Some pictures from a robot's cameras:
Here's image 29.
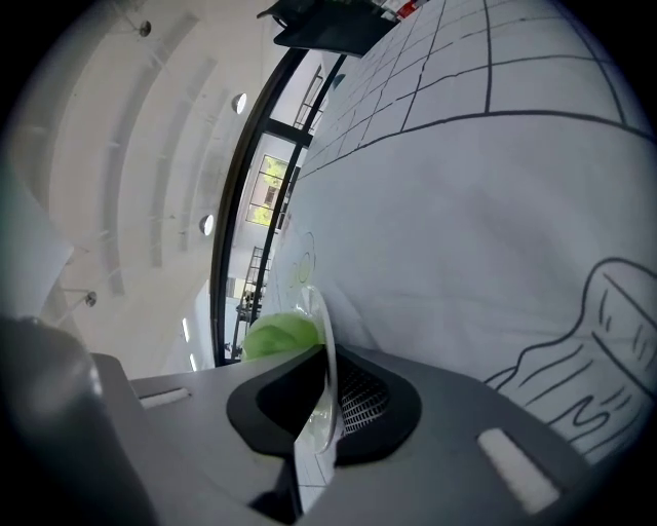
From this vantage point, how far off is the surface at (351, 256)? 13.5 centimeters
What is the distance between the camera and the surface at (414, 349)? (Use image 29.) 6.6 centimeters
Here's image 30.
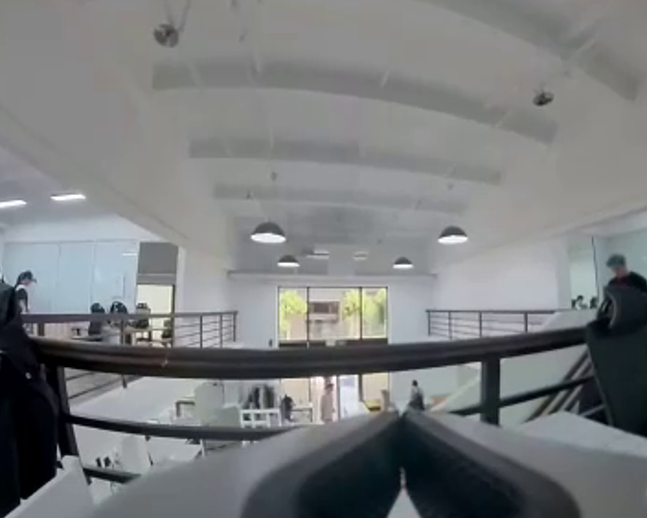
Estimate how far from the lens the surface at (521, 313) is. 388.2 centimeters
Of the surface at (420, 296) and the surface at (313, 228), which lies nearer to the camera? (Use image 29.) The surface at (420, 296)
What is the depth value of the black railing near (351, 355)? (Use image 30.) 73.2 centimeters
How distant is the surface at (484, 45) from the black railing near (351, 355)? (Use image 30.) 312.7 centimeters
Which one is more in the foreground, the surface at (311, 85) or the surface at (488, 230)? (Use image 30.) The surface at (311, 85)
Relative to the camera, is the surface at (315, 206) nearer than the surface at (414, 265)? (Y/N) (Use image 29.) N
